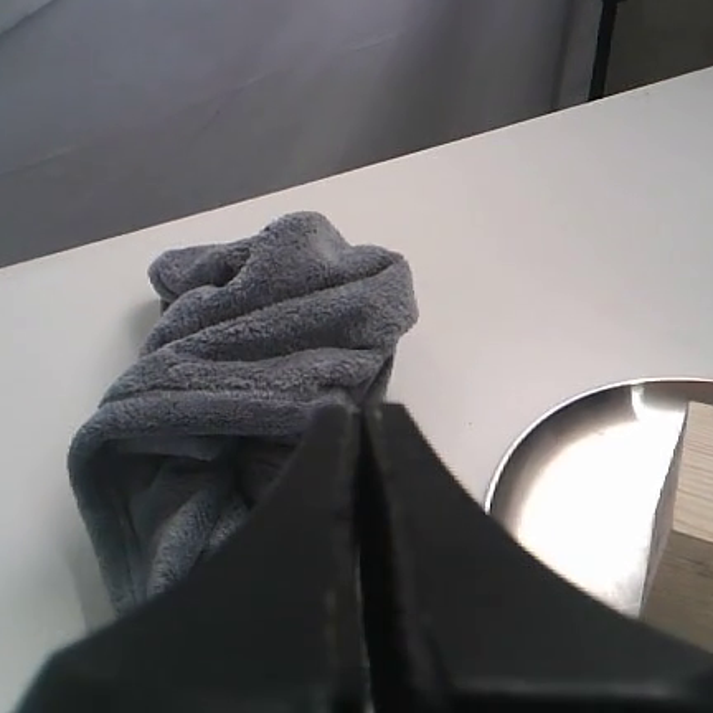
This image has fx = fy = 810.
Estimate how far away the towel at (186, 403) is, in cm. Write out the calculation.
Physical span ≈ 20.6 cm
Opposite edges: (78, 506), (355, 246)
Span in the image = sqrt((355 - 78)^2 + (506 - 246)^2) = 380 px
Distance from the camera = focal length * physical span / span in the image = 810 * 20.6 / 380 = 43.9 cm
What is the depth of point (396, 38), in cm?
121.2
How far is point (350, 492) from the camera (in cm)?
9.0
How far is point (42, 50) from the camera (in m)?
0.978
